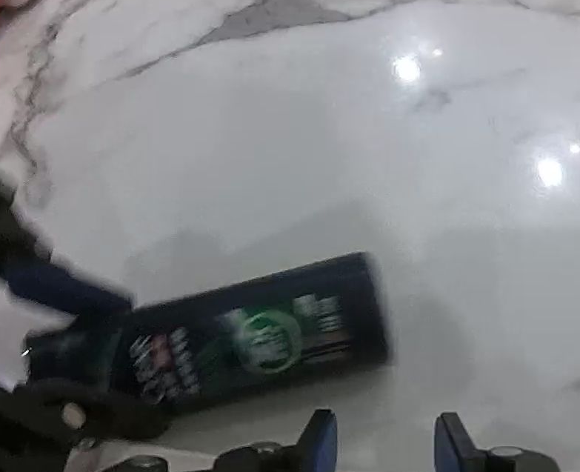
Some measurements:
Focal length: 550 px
Is pixel (249, 361) more in the foreground than pixel (485, 30)?

yes

Is pixel (543, 147) more in the foreground than pixel (426, 381)?

no

Is pixel (490, 265) more in the foreground than pixel (351, 282)?

no

Pixel (63, 304) is how far from the camera? Tell me briefly.

Estimated at 7.3 inches.

If you measured straight from pixel (249, 361) to pixel (426, 381) with a ruler, what would you get? Tell me briefly.

Approximately 2.5 inches.

